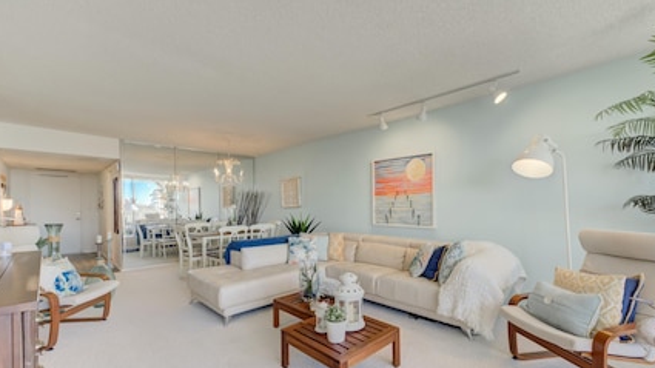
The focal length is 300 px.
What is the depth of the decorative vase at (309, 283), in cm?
280.5
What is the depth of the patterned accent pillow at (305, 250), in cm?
309.8
